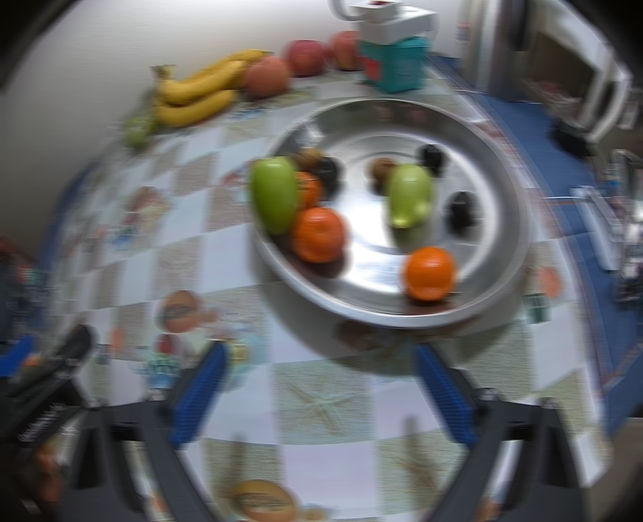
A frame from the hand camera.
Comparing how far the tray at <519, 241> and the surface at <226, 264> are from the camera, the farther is the surface at <226, 264>.
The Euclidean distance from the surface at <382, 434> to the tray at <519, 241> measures 0.17 metres.
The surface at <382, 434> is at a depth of 0.14 metres.
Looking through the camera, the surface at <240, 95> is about 0.32 metres away.
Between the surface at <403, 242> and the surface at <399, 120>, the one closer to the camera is the surface at <403, 242>.
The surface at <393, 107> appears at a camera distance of 0.21 metres.
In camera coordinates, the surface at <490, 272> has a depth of 0.15 metres.
